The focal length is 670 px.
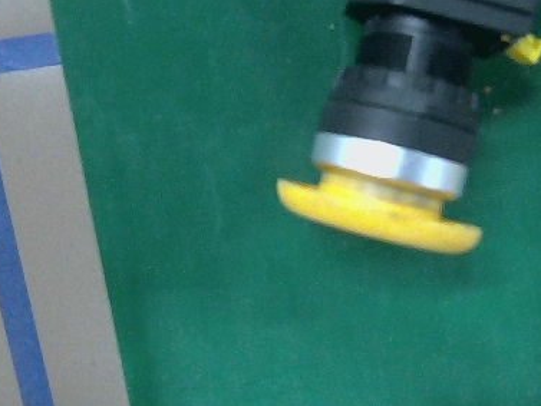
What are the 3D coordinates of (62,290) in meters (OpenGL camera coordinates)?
(-0.067, -0.028, -0.220)

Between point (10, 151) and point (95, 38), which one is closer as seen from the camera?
point (95, 38)

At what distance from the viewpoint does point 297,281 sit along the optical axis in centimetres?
14.3

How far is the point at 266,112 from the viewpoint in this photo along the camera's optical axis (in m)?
0.138

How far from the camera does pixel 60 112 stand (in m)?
0.211

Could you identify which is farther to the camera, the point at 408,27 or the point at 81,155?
the point at 81,155

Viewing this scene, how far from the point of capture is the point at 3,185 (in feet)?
0.707

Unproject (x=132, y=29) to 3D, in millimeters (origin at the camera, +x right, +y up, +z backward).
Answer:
(-28, 35, -136)

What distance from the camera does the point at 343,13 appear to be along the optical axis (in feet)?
0.438

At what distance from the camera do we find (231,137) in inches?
5.47

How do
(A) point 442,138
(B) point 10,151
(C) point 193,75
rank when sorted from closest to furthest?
1. (A) point 442,138
2. (C) point 193,75
3. (B) point 10,151

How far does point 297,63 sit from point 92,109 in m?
0.043

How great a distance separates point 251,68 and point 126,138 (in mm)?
30

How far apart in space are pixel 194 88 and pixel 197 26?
1.2cm

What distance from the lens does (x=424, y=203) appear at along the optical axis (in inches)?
4.74

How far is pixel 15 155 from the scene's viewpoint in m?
0.214

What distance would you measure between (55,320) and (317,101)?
0.428 feet

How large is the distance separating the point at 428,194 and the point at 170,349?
66 millimetres

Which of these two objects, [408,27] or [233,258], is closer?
[408,27]

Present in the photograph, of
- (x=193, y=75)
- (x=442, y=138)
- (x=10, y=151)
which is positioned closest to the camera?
(x=442, y=138)

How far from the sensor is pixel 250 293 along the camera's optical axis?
0.144 m

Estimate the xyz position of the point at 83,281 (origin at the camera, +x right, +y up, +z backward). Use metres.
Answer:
(-0.060, -0.026, -0.219)

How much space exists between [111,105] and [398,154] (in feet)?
0.198
